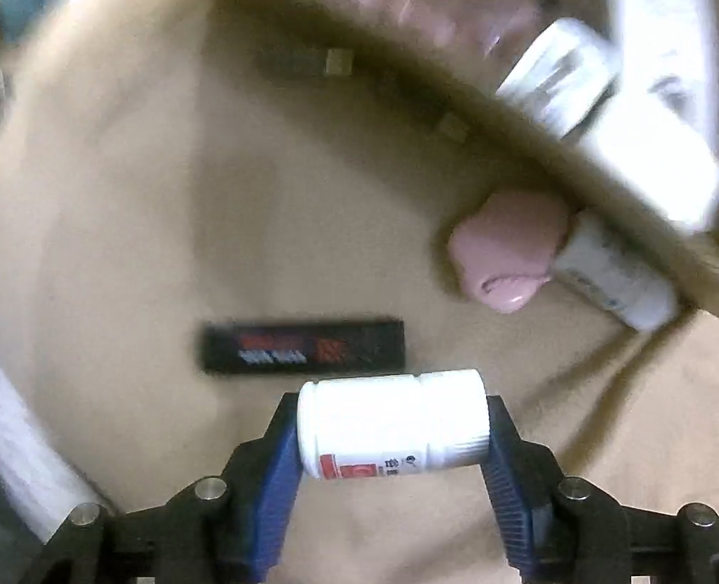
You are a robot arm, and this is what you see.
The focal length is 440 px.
Prompt: Identify the one closer to the camera: the surface at (25, 253) or the surface at (300, 444).
Response: The surface at (300, 444)

Prompt: Identify whichever of the surface at (59, 174) and the surface at (640, 442) lies farther from the camera.
Response: The surface at (59, 174)

Prompt: The surface at (314, 100) — depth?
Response: 174 mm

